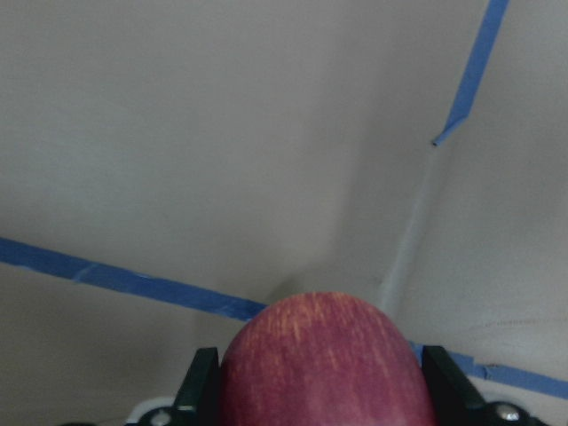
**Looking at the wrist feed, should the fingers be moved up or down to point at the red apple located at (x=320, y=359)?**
Up

